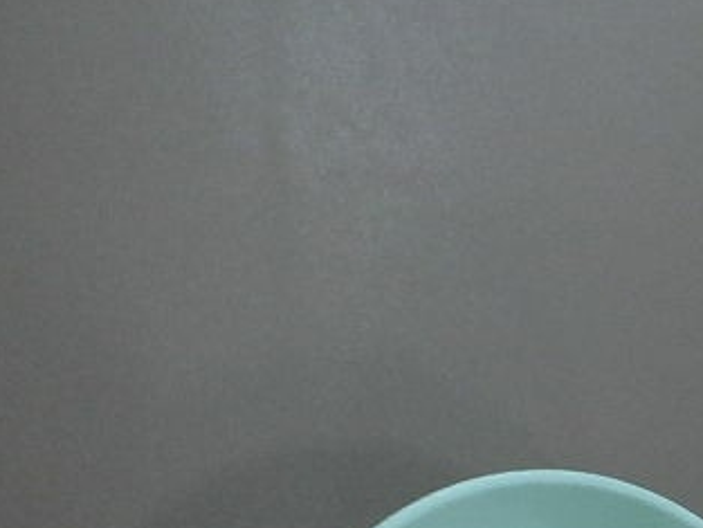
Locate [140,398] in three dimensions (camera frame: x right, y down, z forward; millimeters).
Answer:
(-48, 31, 246)

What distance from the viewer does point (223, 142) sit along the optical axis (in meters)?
0.28

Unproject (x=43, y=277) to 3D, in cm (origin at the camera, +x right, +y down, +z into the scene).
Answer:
(-7.0, 0.4, 25.2)

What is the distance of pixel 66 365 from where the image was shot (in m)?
0.24

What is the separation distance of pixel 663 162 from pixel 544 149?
4.4 cm

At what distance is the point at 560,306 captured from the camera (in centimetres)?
29.4

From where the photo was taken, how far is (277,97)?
29.4cm

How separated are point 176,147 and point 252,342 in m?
0.06

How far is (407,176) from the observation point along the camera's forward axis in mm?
296

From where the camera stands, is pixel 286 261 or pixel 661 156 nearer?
pixel 286 261

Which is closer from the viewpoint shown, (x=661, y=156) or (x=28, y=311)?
(x=28, y=311)

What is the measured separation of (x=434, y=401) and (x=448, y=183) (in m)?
0.07

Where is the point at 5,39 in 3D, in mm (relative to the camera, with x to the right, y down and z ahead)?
(-84, -55, 276)

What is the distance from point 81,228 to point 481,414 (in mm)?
109

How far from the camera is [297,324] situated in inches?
10.49

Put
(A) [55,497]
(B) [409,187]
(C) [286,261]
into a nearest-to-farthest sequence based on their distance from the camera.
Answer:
(A) [55,497]
(C) [286,261]
(B) [409,187]

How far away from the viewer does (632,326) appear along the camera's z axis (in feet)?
0.98

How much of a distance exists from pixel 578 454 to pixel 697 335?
6.1 centimetres

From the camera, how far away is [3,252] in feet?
0.83

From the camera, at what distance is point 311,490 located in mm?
249

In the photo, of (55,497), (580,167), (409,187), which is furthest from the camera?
(580,167)

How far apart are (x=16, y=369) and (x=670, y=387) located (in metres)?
0.17

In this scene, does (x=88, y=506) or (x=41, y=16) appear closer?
(x=88, y=506)
